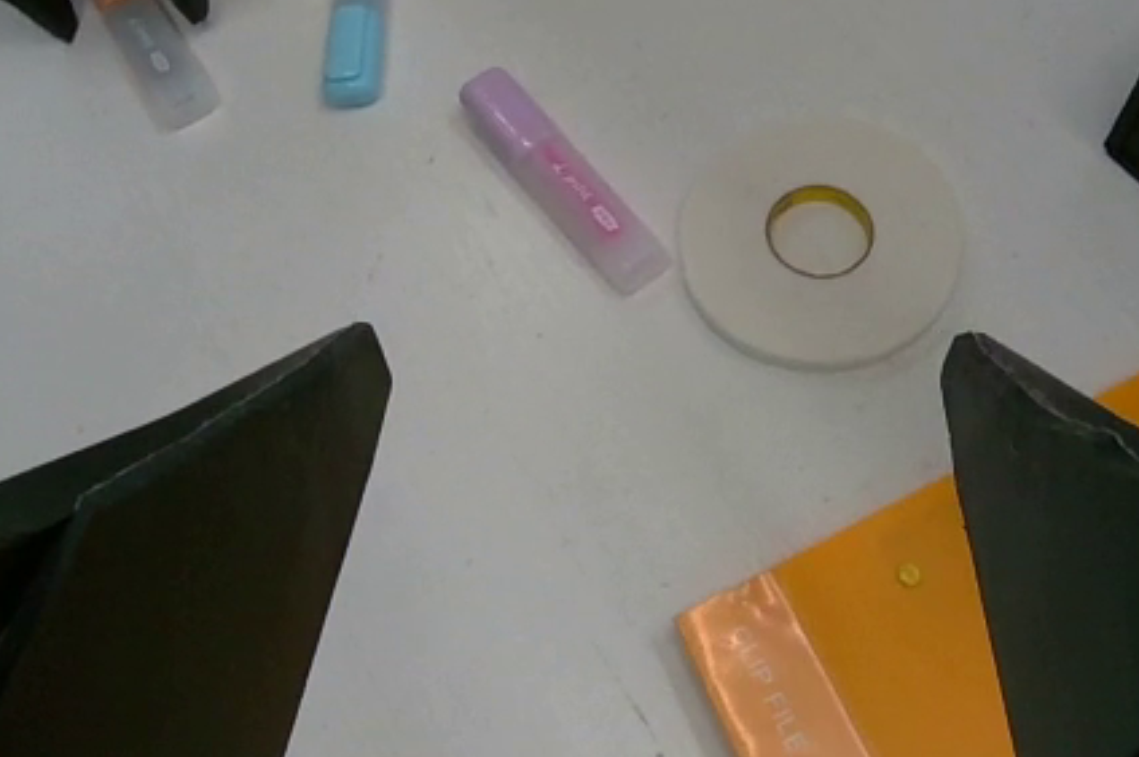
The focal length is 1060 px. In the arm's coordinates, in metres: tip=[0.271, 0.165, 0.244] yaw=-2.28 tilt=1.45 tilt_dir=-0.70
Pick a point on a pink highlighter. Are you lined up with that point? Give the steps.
Pink highlighter: pixel (565, 181)
Spot straight below the gripper: (703, 651)
Offset right in the image: about -0.057 m
Offset up in the image: about 0.175 m
Image right, in the arm's axes = (cos(yaw), sin(yaw)) = (cos(-2.28), sin(-2.28)) = (-0.651, -0.759)
Image up, in the arm's axes = (-sin(yaw), cos(yaw)) = (0.759, -0.651)
Move = offset right * image right + offset up * image up = -0.057 * (-0.651, -0.759) + 0.175 * (0.759, -0.651) = (0.170, -0.071) m
New position = tip + move = (0.271, 0.165) + (0.170, -0.071) = (0.441, 0.094) m
Distance to move = sqrt(0.170^2 + (-0.071)^2) = 0.184 m
Lined up (within 0.02 m)? 0.184 >= 0.02, so no
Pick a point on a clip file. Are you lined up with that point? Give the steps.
Clip file: pixel (976, 683)
Spot straight below the gripper: (703, 651)
Offset right in the image: about 0.084 m
Offset up in the image: about -0.009 m
Image right, in the arm's axes = (cos(yaw), sin(yaw)) = (cos(-2.28), sin(-2.28)) = (-0.651, -0.759)
Image up, in the arm's axes = (-sin(yaw), cos(yaw)) = (0.759, -0.651)
Move = offset right * image right + offset up * image up = 0.084 * (-0.651, -0.759) + (-0.009) * (0.759, -0.651) = (-0.062, -0.058) m
New position = tip + move = (0.271, 0.165) + (-0.062, -0.058) = (0.209, 0.107) m
Distance to move = sqrt((-0.062)^2 + (-0.058)^2) = 0.085 m
Lined up (within 0.02 m)? 0.085 >= 0.02, so no
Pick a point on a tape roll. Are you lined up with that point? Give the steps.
Tape roll: pixel (820, 240)
Spot straight below the gripper: (703, 651)
Offset right in the image: about 0.044 m
Offset up in the image: about 0.155 m
Image right, in the arm's axes = (cos(yaw), sin(yaw)) = (cos(-2.28), sin(-2.28)) = (-0.651, -0.759)
Image up, in the arm's axes = (-sin(yaw), cos(yaw)) = (0.759, -0.651)
Move = offset right * image right + offset up * image up = 0.044 * (-0.651, -0.759) + 0.155 * (0.759, -0.651) = (0.089, -0.134) m
New position = tip + move = (0.271, 0.165) + (0.089, -0.134) = (0.360, 0.031) m
Distance to move = sqrt(0.089^2 + (-0.134)^2) = 0.161 m
Lined up (within 0.02 m)? 0.161 >= 0.02, so no
